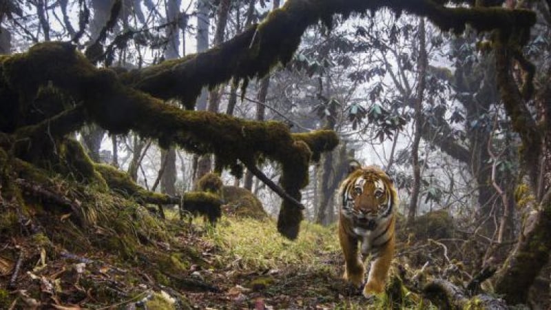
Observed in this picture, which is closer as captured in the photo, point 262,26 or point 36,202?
point 36,202

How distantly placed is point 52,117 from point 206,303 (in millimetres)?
2980

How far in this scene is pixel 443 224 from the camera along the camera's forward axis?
454 inches

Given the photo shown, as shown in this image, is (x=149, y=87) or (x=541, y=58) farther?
(x=541, y=58)

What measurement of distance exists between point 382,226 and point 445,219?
6.94 meters

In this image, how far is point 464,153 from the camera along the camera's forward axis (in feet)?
54.4

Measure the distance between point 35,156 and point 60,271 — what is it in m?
2.68

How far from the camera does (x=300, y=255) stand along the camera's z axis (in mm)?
7953

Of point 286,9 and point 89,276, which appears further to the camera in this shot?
point 286,9

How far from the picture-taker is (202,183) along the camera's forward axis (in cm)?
956

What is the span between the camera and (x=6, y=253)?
325cm

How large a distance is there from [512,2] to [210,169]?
7.17 m

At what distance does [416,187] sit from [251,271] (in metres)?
7.13

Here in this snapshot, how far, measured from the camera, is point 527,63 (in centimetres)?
663

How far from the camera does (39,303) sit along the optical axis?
106 inches

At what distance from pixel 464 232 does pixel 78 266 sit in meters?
8.50

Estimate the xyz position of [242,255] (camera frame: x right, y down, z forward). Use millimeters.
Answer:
(-457, 1408, 6738)

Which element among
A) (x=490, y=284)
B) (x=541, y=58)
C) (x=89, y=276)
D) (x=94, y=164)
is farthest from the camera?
(x=541, y=58)

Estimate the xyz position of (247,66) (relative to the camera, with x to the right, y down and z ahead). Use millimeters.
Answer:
(-352, -1117, 6094)

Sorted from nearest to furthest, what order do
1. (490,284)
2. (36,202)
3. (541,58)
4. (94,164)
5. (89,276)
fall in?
(89,276) < (36,202) < (490,284) < (94,164) < (541,58)

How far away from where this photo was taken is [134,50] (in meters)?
14.8

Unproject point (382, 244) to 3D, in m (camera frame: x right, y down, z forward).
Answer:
(1.20, 1.00, 5.40)

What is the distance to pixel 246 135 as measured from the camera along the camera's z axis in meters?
5.02
